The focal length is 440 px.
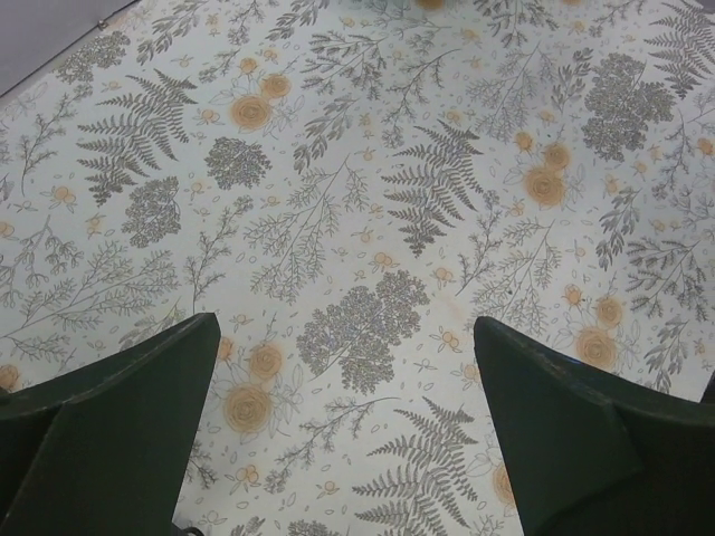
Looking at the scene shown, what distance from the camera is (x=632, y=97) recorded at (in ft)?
1.66

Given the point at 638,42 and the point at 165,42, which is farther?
the point at 638,42

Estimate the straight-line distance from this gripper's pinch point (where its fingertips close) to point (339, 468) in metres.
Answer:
0.26

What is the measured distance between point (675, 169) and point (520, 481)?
518mm

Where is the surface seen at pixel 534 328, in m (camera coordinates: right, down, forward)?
(0.176, 0.054, 0.413)

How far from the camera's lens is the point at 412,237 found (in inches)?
16.77

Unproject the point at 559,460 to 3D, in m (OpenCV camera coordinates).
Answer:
(0.044, 0.039, 0.090)

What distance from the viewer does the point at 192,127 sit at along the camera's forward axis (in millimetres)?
434

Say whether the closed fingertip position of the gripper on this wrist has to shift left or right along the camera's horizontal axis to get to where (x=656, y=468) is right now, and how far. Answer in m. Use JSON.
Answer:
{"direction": "right", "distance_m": 0.045}

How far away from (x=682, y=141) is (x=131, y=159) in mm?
597

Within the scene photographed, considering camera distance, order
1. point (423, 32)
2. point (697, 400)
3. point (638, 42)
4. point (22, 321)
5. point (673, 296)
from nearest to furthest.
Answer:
1. point (22, 321)
2. point (697, 400)
3. point (673, 296)
4. point (423, 32)
5. point (638, 42)

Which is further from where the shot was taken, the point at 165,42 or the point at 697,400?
the point at 165,42

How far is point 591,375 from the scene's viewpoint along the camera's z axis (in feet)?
0.30

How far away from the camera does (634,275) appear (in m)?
0.44

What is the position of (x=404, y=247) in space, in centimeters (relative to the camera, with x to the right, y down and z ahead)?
(5.4, -2.4, 42.2)

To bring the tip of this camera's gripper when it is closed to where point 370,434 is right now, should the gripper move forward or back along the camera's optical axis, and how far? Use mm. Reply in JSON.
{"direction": "forward", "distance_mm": 222}

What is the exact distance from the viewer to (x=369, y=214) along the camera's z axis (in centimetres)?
42.8

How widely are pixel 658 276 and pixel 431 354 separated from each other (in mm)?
256

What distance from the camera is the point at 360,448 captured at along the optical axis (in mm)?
368

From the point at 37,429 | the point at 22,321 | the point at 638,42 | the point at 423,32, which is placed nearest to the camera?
the point at 37,429

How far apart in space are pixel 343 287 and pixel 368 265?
0.03 m

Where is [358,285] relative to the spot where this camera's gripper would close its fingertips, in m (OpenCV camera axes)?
(0.010, -0.006, 0.258)

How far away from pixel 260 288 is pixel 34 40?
0.33 meters

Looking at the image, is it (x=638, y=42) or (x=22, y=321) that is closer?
(x=22, y=321)

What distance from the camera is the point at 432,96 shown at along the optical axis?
0.47 meters

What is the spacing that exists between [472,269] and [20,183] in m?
0.43

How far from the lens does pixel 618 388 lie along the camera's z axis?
0.09m
